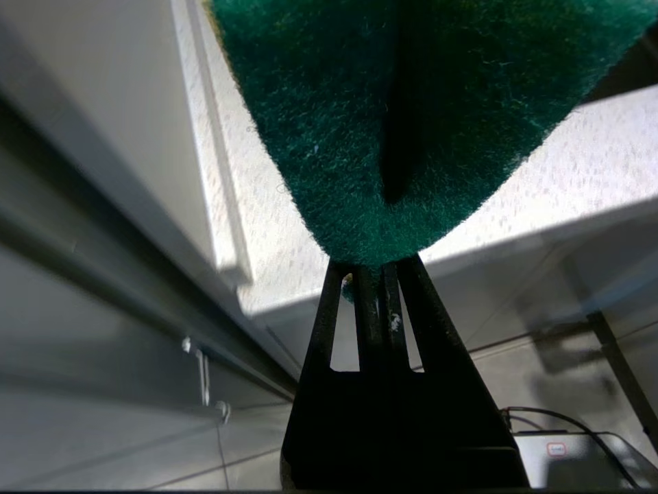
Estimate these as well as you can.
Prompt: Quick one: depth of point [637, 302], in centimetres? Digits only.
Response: 88

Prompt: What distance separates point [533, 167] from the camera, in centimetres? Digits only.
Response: 37

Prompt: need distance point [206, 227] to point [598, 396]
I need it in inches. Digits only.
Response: 42

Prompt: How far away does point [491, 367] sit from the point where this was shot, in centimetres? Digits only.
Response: 108

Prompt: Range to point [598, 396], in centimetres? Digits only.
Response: 101

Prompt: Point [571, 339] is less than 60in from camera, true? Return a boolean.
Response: True

